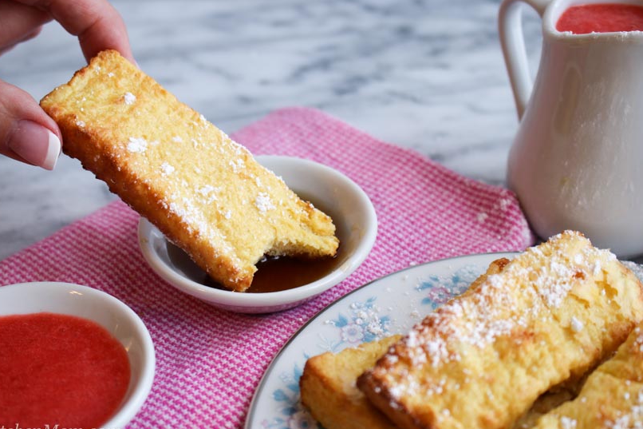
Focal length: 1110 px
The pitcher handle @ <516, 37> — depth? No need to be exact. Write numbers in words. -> forty-one centimetres
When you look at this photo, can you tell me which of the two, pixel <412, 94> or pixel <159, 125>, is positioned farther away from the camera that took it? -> pixel <412, 94>
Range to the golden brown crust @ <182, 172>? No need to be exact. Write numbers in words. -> thirty-five centimetres
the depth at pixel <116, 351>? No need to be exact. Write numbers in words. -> thirty-two centimetres
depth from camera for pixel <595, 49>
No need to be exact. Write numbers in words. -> thirty-five centimetres
